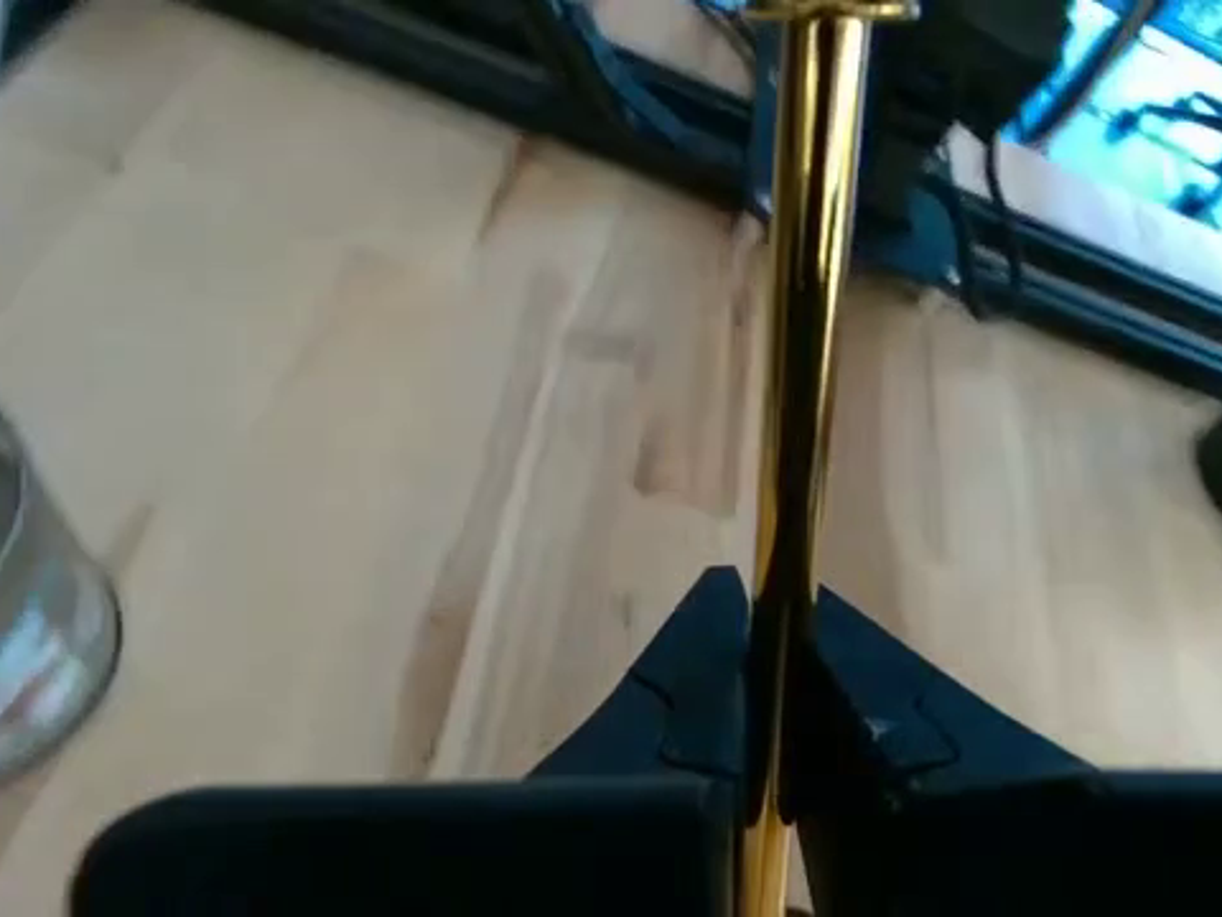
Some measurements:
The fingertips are 175 mm off the tabletop.
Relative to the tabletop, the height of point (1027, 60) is 132 mm.
